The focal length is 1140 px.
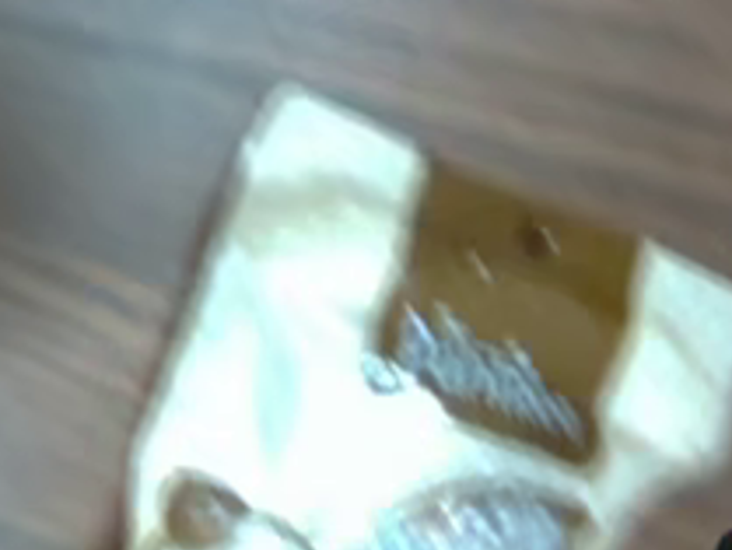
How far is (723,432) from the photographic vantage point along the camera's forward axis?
36.6 cm

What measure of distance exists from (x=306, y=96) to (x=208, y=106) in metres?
0.026

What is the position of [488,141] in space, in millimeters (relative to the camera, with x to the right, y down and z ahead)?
(31, -36, 315)

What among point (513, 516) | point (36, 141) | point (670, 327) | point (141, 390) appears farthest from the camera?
point (670, 327)

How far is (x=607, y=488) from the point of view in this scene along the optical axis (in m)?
0.333

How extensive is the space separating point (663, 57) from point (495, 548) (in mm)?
138

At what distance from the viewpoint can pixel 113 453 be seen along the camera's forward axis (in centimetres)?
29.7

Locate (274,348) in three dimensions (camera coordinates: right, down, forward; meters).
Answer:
(-0.024, 0.018, 0.290)

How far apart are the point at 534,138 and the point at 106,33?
119 millimetres

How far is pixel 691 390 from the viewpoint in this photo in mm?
346

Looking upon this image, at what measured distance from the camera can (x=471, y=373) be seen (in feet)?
1.002

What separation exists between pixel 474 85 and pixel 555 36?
2.5cm

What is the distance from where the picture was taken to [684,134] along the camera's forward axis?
33.6 cm

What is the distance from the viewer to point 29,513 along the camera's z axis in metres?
0.293

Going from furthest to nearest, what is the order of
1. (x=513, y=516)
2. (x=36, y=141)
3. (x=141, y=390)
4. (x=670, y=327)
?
1. (x=670, y=327)
2. (x=513, y=516)
3. (x=141, y=390)
4. (x=36, y=141)

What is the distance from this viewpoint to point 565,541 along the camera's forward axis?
33.1 cm

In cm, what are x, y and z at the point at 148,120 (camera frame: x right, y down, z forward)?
(-5.4, -3.8, 27.9)

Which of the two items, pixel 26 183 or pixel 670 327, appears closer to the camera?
pixel 26 183

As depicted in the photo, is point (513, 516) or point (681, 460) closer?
point (513, 516)

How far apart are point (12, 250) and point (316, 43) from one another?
93 millimetres

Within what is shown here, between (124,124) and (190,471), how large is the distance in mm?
91

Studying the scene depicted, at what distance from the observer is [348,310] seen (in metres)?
0.294
